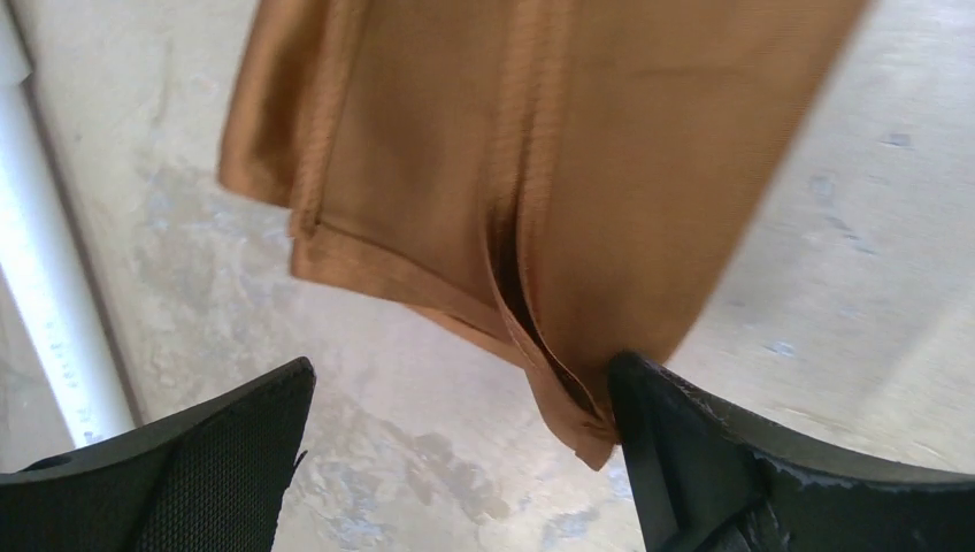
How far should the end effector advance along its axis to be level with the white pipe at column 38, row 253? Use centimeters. About 6.8cm
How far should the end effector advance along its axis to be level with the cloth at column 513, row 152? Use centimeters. About 5.0cm
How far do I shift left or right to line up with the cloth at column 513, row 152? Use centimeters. Right 1.3cm
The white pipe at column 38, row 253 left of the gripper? Yes
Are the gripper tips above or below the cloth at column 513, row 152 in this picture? Below
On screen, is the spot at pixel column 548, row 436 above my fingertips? No
